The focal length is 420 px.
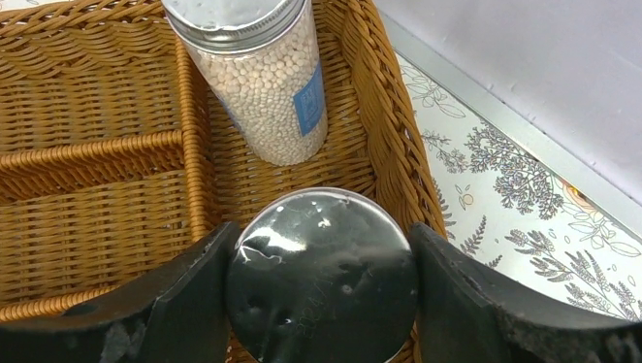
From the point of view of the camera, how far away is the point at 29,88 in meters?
0.311

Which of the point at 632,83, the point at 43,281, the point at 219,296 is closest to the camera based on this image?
the point at 219,296

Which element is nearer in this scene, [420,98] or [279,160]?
[279,160]

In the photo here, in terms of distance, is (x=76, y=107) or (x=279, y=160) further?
(x=76, y=107)

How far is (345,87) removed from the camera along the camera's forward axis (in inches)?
12.11

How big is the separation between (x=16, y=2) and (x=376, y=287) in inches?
15.50

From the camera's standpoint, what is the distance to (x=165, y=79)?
0.314 metres

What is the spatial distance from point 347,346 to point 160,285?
2.26 inches

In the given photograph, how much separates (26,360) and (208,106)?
0.856 ft

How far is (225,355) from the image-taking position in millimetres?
123

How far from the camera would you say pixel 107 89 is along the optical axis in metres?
0.312

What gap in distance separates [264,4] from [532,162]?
234mm

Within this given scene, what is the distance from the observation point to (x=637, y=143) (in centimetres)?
26.4

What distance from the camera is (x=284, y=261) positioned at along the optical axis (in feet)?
0.395

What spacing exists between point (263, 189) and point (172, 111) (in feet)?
0.303

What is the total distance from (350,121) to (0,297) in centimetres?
25.8

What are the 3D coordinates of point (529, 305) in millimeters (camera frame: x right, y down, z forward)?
(37, 22, 74)

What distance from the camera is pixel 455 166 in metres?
0.301

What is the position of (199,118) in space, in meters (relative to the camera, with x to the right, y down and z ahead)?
(-0.075, -0.039, 0.260)

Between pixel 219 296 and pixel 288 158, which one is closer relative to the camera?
pixel 219 296

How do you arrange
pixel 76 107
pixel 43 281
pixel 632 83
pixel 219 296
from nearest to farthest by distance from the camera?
pixel 219 296
pixel 632 83
pixel 43 281
pixel 76 107

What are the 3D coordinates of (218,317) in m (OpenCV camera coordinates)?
(-0.028, 0.037, 0.116)

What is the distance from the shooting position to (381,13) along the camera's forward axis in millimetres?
347
